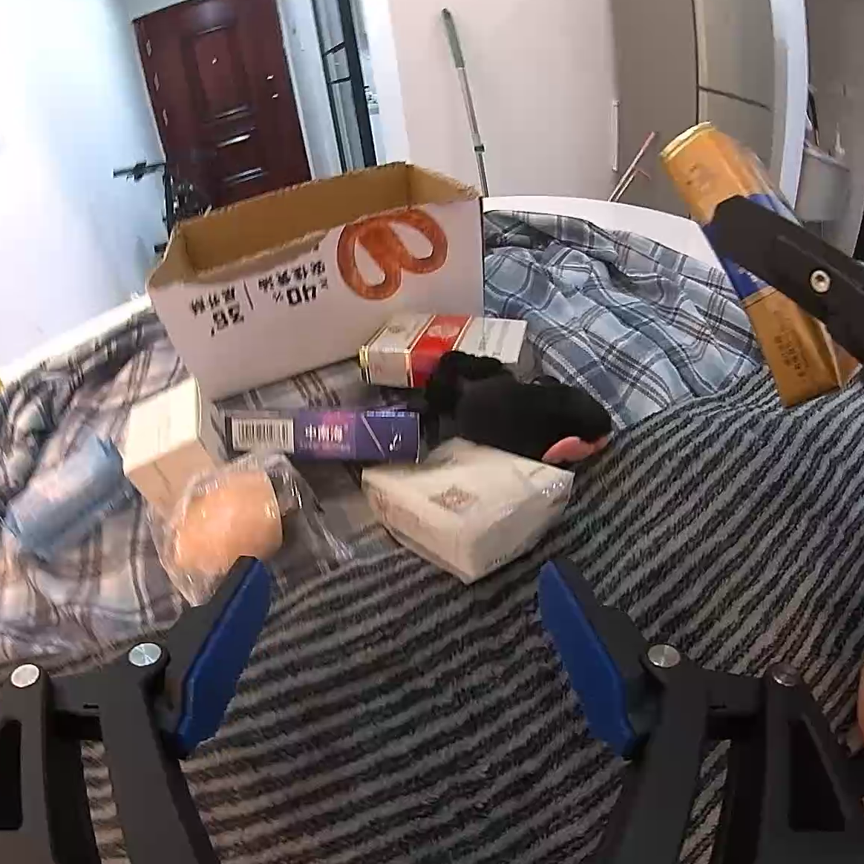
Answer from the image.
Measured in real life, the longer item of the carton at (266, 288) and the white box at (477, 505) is the carton.
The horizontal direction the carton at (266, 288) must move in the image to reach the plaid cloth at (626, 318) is right.
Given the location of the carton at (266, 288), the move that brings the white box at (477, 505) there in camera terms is 11 cm to the left, 11 cm up and 11 cm forward.
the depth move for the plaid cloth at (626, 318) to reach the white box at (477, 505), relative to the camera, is closer
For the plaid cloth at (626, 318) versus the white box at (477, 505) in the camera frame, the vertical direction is up.
